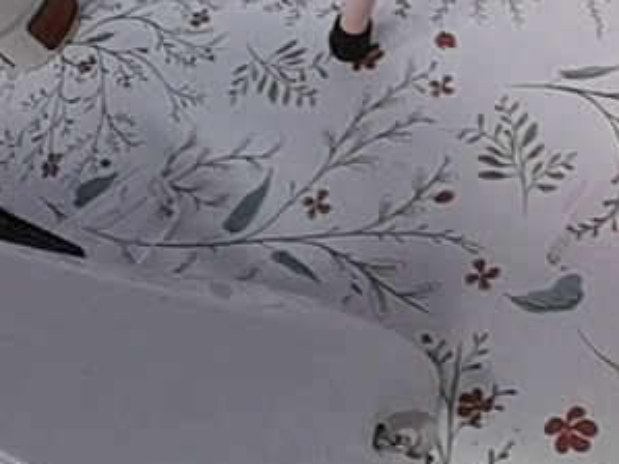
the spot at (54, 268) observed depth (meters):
0.12
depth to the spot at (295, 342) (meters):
0.18
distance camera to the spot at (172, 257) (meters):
0.33
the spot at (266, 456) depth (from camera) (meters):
0.17
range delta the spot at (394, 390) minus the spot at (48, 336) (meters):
0.10
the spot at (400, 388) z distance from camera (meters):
0.22
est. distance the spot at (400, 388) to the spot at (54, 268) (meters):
0.13
